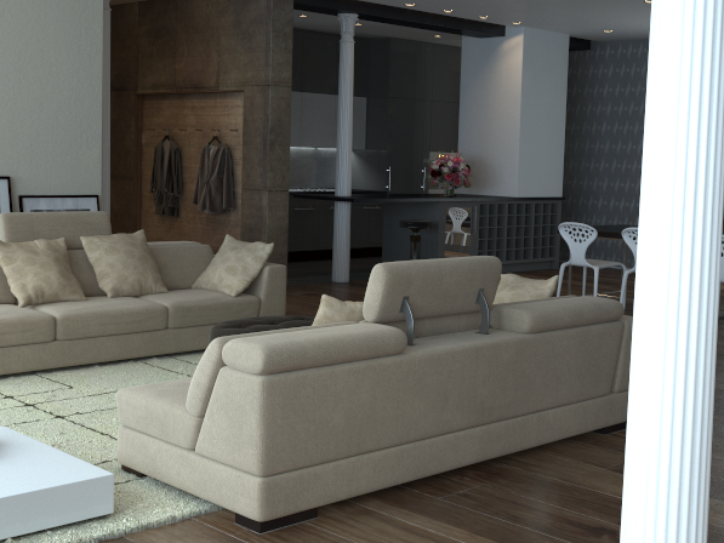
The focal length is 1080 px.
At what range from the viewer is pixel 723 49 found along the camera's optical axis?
7.07 ft

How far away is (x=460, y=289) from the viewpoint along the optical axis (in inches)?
191

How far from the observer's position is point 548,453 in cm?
514

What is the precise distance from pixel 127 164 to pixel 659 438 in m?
10.6

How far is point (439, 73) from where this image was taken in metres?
15.2

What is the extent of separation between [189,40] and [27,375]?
5561 mm

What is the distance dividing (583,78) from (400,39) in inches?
100.0

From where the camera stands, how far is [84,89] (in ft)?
29.4

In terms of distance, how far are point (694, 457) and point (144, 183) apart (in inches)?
412

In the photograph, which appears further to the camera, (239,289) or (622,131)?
(622,131)

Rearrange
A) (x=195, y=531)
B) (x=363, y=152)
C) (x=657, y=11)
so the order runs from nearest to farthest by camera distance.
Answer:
(x=657, y=11)
(x=195, y=531)
(x=363, y=152)

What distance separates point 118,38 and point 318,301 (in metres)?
4.23

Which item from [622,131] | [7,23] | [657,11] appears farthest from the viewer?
[622,131]

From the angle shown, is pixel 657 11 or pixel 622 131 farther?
pixel 622 131

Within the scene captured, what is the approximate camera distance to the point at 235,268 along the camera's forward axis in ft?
25.1

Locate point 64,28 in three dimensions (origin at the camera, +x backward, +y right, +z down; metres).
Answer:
(-8.78, -2.42, -1.98)

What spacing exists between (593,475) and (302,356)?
5.25ft

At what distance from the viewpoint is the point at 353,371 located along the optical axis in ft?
13.8

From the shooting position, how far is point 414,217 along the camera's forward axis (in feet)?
40.9

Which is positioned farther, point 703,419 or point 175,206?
point 175,206

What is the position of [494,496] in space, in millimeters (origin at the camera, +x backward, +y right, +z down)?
(-4484, 551, 935)

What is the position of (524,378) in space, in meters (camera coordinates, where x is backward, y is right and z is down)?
(-4.97, 0.75, 0.50)

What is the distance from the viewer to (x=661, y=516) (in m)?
2.24
